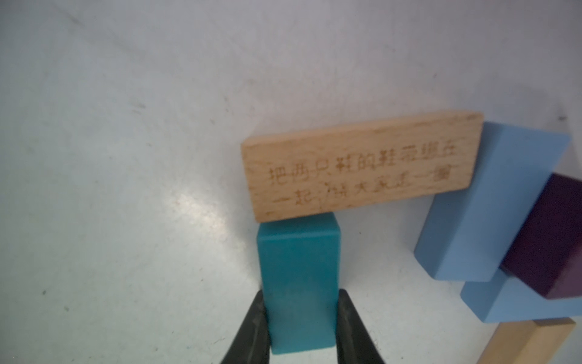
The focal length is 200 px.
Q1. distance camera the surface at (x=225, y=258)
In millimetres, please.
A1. I'd say 85 mm.

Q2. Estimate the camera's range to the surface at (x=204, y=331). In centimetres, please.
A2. I'd estimate 9.9 cm.

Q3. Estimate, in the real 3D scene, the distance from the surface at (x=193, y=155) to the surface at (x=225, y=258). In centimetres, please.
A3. Straight line: 4.2 cm.

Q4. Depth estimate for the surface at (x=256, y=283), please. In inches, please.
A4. It's roughly 3.6 in from the lens.

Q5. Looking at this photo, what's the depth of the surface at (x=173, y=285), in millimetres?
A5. Roughly 87 mm from the viewpoint.

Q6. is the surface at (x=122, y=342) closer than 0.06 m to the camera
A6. no

